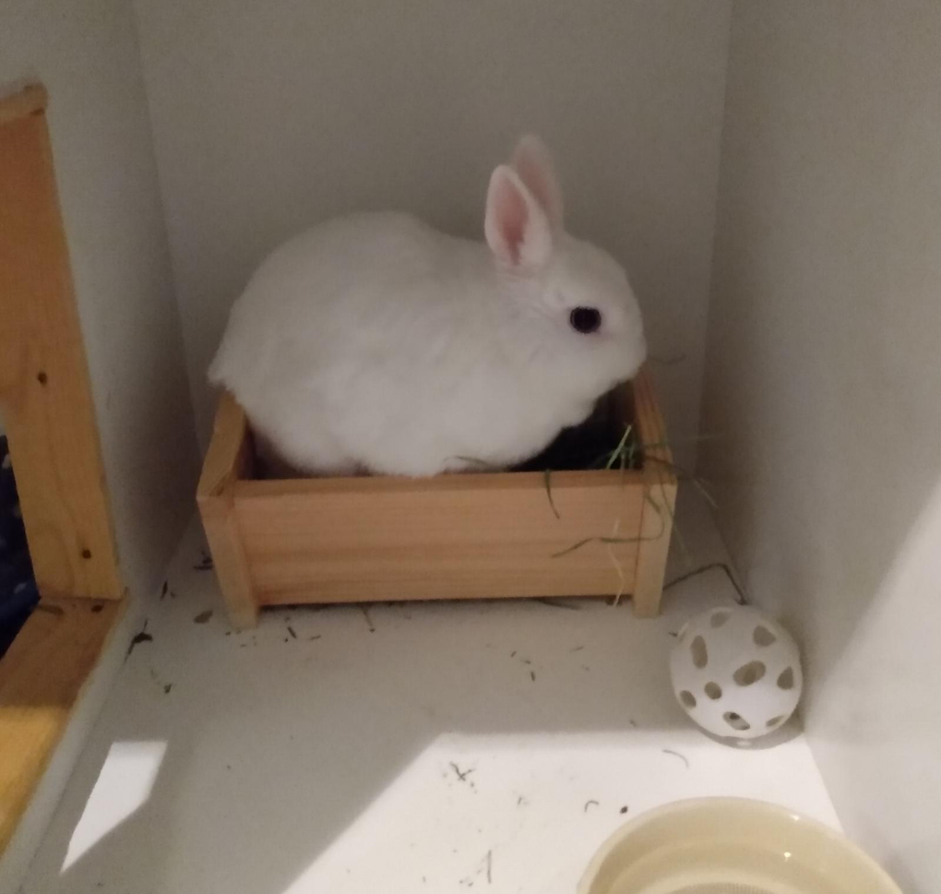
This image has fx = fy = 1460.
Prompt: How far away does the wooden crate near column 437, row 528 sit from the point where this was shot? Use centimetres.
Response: About 82.2 cm.

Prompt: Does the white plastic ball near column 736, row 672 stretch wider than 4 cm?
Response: Yes.

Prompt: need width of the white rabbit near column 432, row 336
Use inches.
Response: About 5.7 in.

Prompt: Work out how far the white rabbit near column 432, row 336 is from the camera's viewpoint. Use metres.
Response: About 0.810 m.

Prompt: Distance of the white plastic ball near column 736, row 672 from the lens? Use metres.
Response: About 0.761 m.

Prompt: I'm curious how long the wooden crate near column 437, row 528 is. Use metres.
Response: About 0.262 m.

